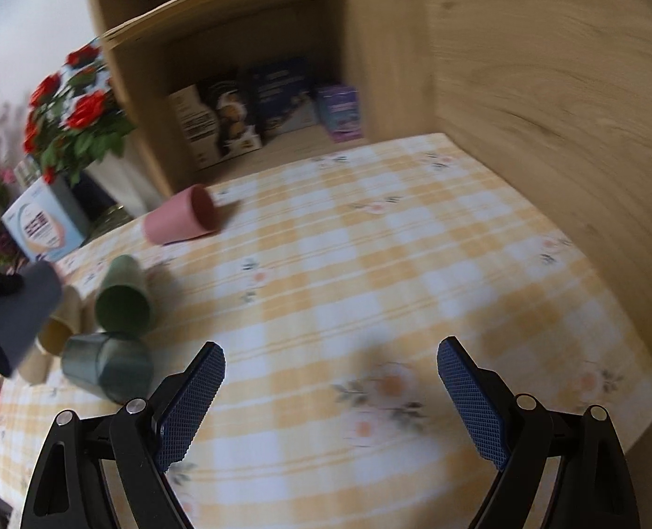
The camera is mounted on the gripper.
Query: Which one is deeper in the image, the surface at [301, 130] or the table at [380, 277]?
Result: The surface at [301, 130].
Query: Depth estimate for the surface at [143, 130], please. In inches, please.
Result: Roughly 15.6 in.
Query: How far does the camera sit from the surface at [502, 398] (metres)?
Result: Roughly 0.068 m.
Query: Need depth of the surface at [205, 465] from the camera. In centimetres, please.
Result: Roughly 16.7 cm.
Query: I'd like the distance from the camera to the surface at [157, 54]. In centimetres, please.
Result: Roughly 46.5 cm.
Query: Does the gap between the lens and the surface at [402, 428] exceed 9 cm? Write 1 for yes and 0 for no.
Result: 1
